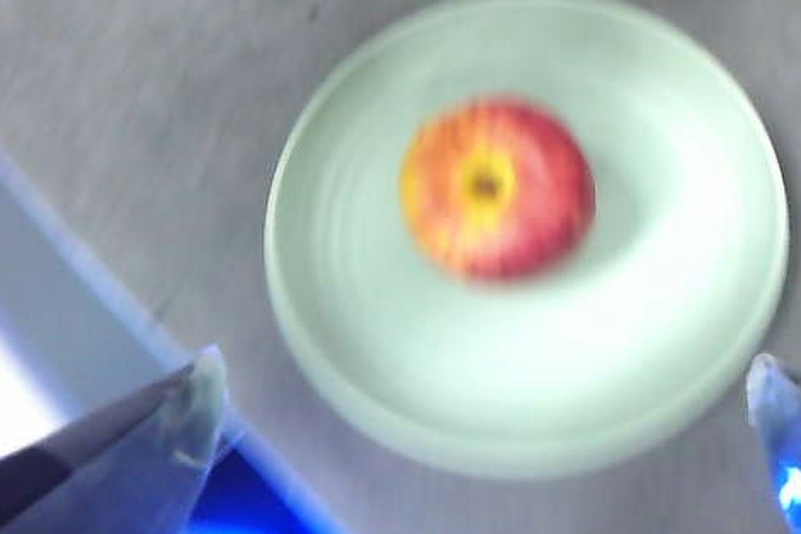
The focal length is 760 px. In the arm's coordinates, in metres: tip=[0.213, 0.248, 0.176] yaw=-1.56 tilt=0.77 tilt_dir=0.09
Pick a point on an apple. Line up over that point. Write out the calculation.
Apple: at (497, 181)
Spot straight below the gripper: (519, 467)
Error right in the image ≈ -0.007 m
Error up in the image ≈ 0.093 m
Image right, in the arm's axes = (cos(yaw), sin(yaw)) = (cos(-1.56), sin(-1.56)) = (0.011, -1.000)
Image up, in the arm's axes = (-sin(yaw), cos(yaw)) = (1.000, 0.011)
Move = error right × image right + error up × image up = -0.007 × (0.011, -1.000) + 0.093 × (1.000, 0.011) = (0.093, 0.008) m
Target = tip + move = (0.213, 0.248) + (0.093, 0.008) = (0.306, 0.256) m
Distance to move = √(0.093² + 0.008²) = 0.093 m
Lined up before the move (within 0.02 m)? 0.093 ≥ 0.02, so no
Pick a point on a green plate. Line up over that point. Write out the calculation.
Green plate: at (560, 371)
Spot straight below the gripper: (519, 467)
Error right in the image ≈ 0.015 m
Error up in the image ≈ 0.036 m
Image right, in the arm's axes = (cos(yaw), sin(yaw)) = (cos(-1.56), sin(-1.56)) = (0.011, -1.000)
Image up, in the arm's axes = (-sin(yaw), cos(yaw)) = (1.000, 0.011)
Move = error right × image right + error up × image up = 0.015 × (0.011, -1.000) + 0.036 × (1.000, 0.011) = (0.036, -0.015) m
Target = tip + move = (0.213, 0.248) + (0.036, -0.015) = (0.249, 0.233) m
Distance to move = √(0.036² + (-0.015)²) = 0.039 m
Lined up before the move (within 0.02 m)? 0.039 ≥ 0.02, so no
